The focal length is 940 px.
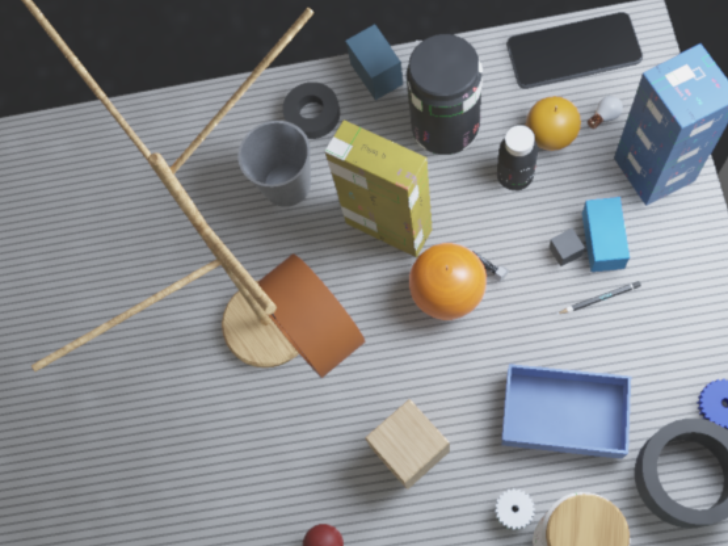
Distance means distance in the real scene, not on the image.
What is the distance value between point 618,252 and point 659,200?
4.06 inches

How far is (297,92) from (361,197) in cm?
22.3

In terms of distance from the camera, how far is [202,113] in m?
1.18

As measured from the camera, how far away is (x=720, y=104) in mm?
905

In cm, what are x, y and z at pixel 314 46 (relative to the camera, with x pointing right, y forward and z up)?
(-11.7, 221.7, 53.2)

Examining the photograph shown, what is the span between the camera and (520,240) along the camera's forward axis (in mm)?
1079

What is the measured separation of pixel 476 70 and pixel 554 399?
0.36 m

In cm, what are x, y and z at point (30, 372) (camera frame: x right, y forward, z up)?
(-38.5, 108.4, -11.4)

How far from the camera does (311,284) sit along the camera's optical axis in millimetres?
760

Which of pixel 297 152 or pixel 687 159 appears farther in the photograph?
pixel 297 152

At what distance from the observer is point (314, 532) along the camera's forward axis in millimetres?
956

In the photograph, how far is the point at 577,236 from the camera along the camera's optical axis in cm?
104.5

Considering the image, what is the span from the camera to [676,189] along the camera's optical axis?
42.29 inches

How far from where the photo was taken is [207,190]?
1.14 m

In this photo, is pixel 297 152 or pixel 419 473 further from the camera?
pixel 297 152

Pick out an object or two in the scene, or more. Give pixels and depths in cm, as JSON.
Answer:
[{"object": "gear", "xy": [510, 516], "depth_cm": 95.8}, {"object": "cube", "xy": [408, 444], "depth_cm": 95.3}, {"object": "box", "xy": [381, 188], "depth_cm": 94.1}]

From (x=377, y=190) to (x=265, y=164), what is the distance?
0.21m
